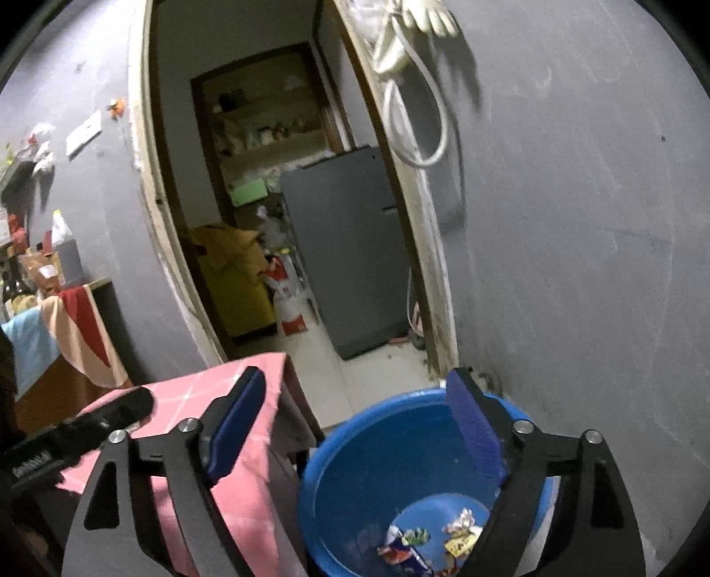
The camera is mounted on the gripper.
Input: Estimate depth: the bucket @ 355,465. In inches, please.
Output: Approximately 12.4 in.
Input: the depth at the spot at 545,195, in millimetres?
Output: That's 402 mm.
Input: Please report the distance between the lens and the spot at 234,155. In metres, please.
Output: About 1.643 m.
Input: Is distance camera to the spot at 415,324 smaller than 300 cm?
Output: Yes
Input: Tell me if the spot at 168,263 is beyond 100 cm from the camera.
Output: No
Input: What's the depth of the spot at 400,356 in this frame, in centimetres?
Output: Depth: 116.5 cm.
